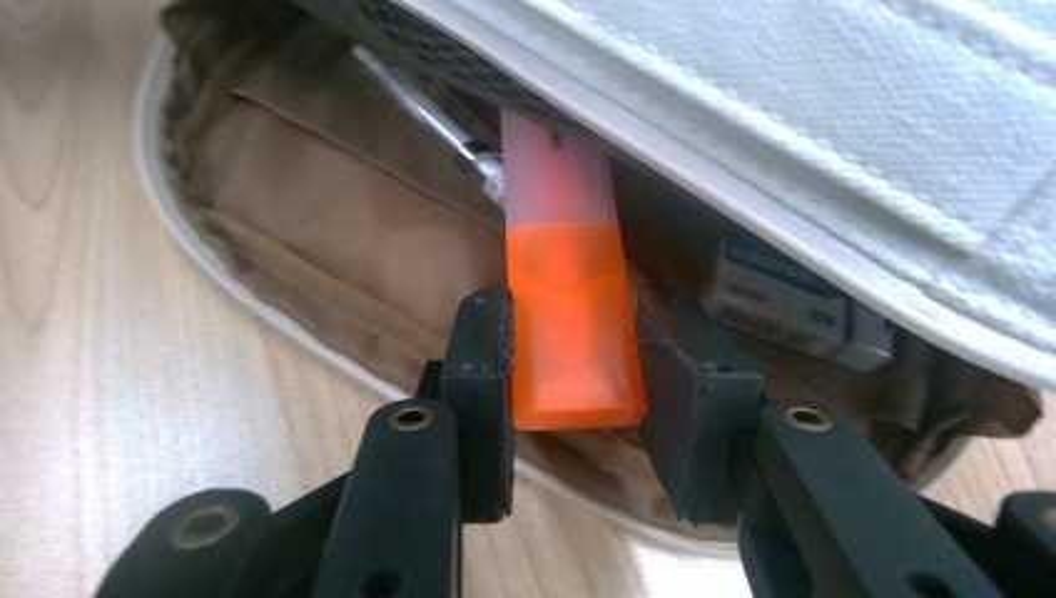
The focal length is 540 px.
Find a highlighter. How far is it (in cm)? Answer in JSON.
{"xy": [576, 365], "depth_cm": 8.4}
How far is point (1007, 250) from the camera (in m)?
0.064
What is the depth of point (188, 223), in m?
0.155
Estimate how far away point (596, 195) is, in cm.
10.2
